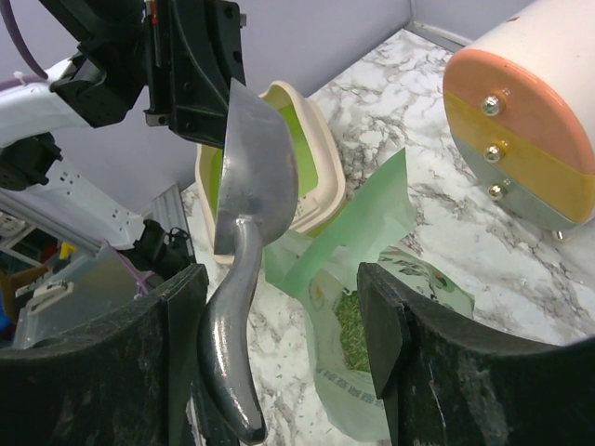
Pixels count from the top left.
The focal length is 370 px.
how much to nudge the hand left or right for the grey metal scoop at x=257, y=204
Left 0.5 inches.
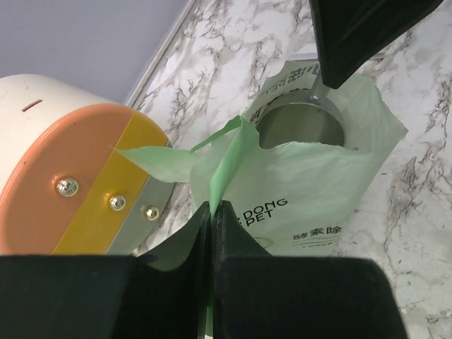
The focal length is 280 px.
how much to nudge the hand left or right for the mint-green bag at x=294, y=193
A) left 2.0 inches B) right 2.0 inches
B
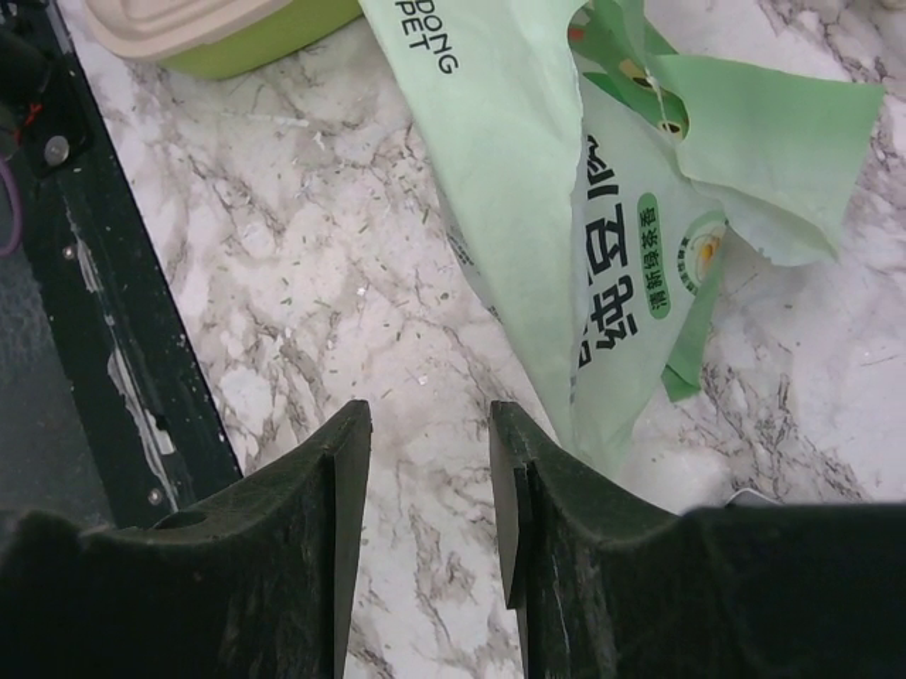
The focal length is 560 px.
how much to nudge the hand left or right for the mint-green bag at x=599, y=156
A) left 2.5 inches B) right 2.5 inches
B
